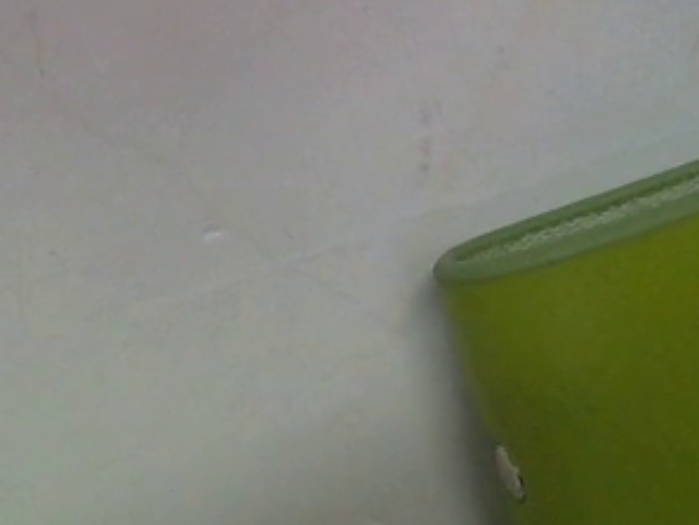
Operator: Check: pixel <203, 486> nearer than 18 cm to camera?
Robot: Yes
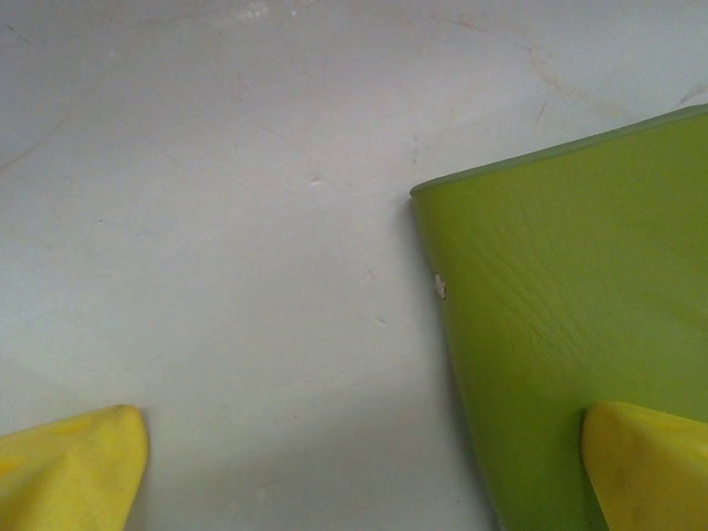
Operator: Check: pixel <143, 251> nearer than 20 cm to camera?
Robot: Yes
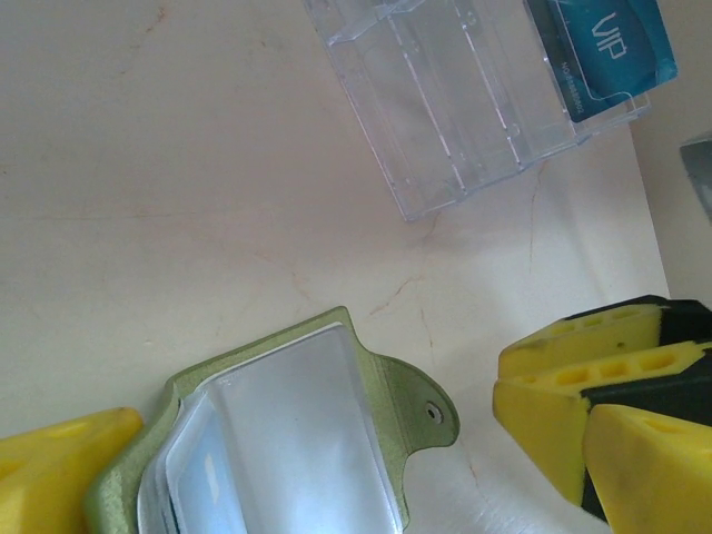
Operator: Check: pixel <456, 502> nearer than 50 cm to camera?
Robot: Yes
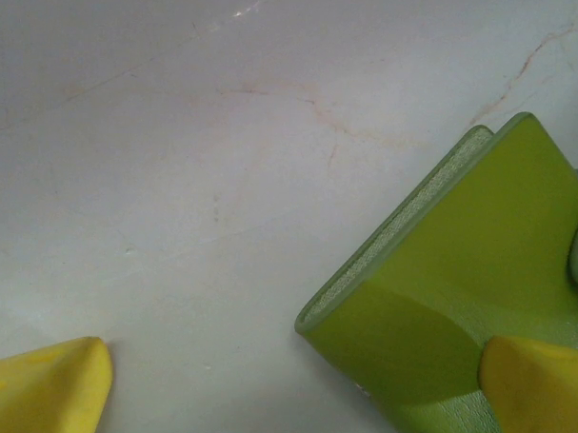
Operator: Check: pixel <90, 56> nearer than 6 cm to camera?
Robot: No
